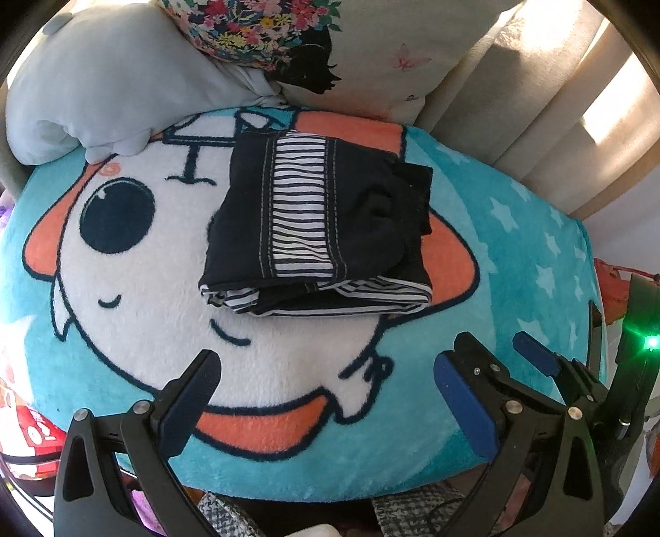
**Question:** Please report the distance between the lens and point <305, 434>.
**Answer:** 6.1 in

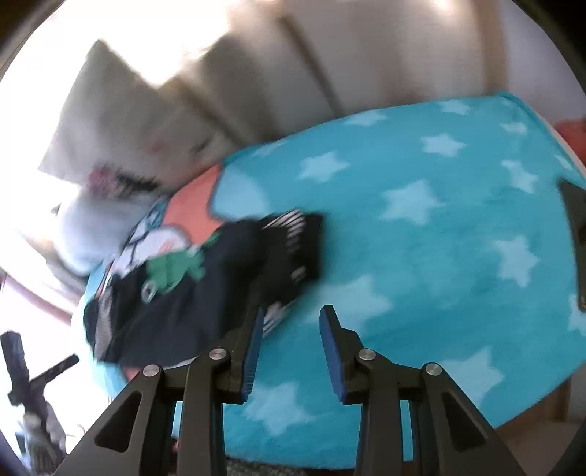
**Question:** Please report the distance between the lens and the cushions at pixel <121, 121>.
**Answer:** 7.8 in

